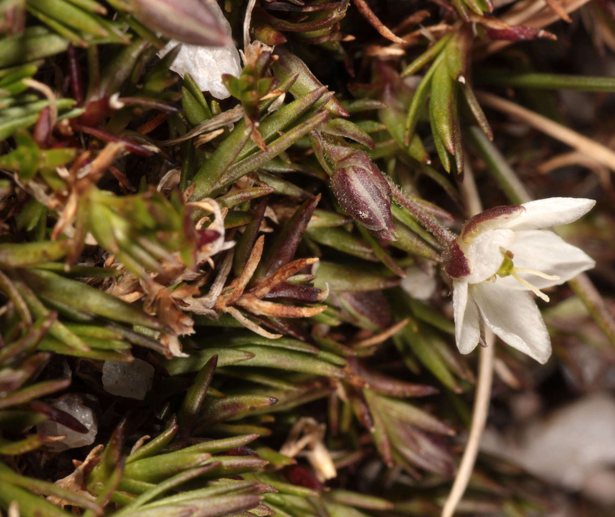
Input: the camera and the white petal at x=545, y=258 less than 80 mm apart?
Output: Yes
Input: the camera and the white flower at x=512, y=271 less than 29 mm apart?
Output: No
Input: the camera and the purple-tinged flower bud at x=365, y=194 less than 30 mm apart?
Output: No
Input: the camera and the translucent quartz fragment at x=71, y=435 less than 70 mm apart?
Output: Yes
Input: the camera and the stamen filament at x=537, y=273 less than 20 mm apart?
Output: No
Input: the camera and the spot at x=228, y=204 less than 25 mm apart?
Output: No
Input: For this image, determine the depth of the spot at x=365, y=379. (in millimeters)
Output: Around 58 mm
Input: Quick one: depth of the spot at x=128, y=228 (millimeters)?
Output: Around 41 mm
